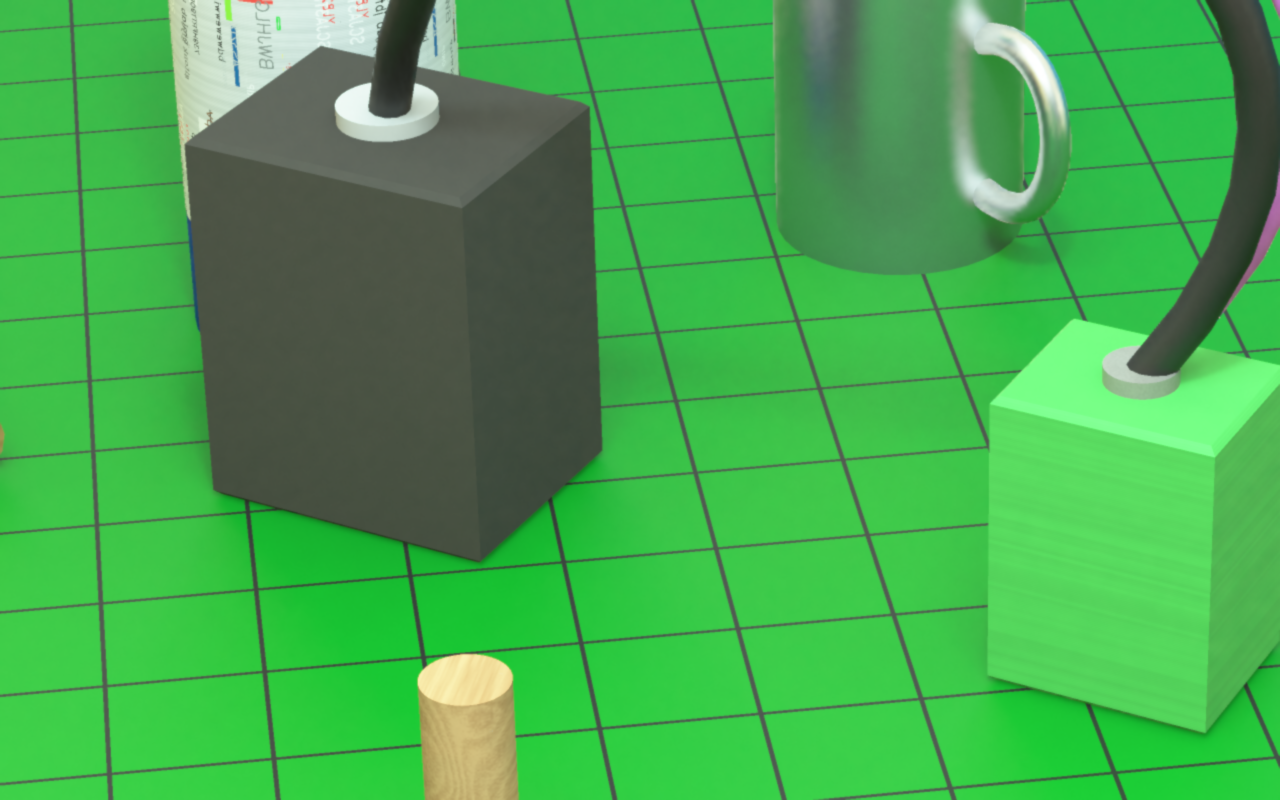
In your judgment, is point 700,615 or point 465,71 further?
point 465,71

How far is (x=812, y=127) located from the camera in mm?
1520

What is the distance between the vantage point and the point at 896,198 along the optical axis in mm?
1519

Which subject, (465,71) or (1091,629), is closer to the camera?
(1091,629)

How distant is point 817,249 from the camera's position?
5.053ft

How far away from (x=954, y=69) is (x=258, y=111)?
243 millimetres

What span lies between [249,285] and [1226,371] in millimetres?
287

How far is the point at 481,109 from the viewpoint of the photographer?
4.509ft

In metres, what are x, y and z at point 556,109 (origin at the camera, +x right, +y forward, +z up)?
(-0.024, 1.373, 0.084)

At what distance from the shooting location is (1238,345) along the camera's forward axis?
148.5 cm

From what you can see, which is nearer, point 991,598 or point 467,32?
point 991,598

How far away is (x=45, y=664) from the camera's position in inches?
52.83

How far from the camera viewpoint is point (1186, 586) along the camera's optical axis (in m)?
1.272

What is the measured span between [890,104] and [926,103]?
0.011 meters

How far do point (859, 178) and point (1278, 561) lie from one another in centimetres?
25.7

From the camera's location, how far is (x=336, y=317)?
1366 millimetres

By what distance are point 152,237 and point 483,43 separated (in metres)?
0.179

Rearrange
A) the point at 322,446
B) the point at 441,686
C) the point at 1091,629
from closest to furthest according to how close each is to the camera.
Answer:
the point at 441,686
the point at 1091,629
the point at 322,446

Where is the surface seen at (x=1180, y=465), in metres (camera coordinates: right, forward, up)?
(0.142, 1.255, -0.017)

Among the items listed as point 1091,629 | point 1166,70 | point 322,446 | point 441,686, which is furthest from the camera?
point 1166,70

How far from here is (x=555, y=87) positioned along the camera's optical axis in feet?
5.453

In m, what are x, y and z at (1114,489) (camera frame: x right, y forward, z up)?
(0.126, 1.269, -0.024)

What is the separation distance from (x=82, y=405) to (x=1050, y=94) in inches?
12.42
